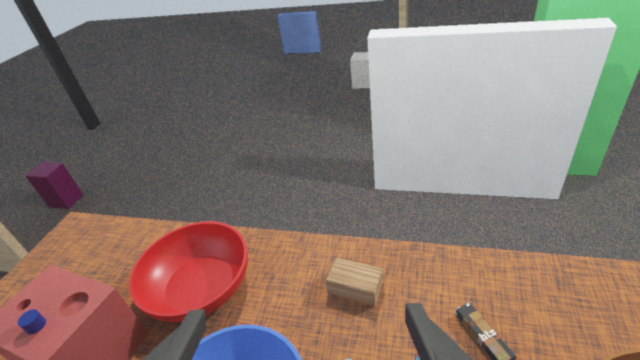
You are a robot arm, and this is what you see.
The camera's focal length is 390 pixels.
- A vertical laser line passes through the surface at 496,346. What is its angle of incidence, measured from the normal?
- approx. 1°
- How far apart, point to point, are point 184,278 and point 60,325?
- approx. 12.2 centimeters
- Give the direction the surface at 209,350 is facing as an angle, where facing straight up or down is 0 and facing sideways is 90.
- approx. 60°
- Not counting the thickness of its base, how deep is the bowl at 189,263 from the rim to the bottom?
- approx. 3.1 centimeters
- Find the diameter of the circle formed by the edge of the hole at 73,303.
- approx. 2.2 centimeters
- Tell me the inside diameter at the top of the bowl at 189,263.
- approx. 10.8 centimeters
